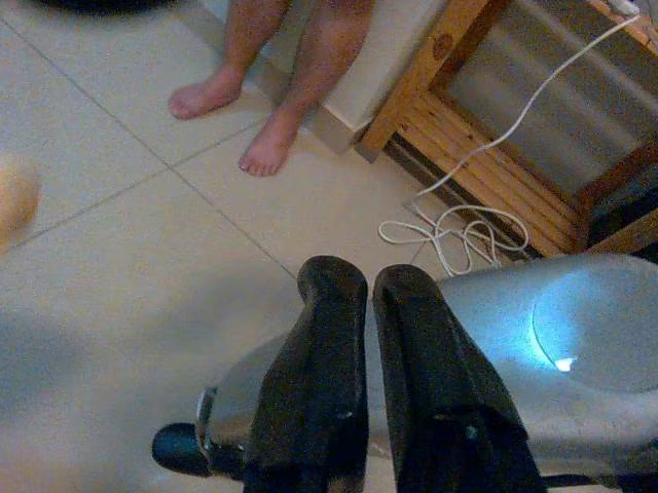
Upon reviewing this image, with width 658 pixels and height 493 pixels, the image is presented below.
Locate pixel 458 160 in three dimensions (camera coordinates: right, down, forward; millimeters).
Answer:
(365, -255, 1220)

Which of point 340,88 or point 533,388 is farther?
point 340,88

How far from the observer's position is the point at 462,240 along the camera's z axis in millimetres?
1207

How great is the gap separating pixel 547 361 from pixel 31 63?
109.1cm

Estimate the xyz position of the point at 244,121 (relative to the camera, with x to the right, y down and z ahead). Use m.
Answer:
(-0.220, -0.315, 1.044)

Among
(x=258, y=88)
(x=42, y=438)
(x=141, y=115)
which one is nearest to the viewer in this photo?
(x=42, y=438)

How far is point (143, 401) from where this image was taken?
24.50 inches

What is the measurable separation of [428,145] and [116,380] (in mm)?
965

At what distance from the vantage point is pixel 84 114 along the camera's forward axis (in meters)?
0.860

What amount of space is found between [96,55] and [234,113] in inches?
12.78

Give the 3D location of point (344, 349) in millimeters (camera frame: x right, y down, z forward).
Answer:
(2, 16, 68)

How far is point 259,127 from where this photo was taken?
105.9cm

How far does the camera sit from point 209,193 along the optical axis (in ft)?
2.933

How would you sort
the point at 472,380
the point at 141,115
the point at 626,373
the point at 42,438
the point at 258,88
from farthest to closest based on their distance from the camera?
the point at 258,88, the point at 141,115, the point at 42,438, the point at 626,373, the point at 472,380

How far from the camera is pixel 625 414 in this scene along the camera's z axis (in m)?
0.138

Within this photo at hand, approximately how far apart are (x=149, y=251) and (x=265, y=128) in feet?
1.442

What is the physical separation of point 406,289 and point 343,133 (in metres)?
1.117

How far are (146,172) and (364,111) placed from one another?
0.583 m

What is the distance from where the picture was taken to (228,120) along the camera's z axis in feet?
3.353

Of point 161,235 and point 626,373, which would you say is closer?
point 626,373

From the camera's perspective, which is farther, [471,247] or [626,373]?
[471,247]

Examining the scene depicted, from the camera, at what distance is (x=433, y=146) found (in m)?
1.207

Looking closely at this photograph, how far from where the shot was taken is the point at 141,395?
62.4 cm
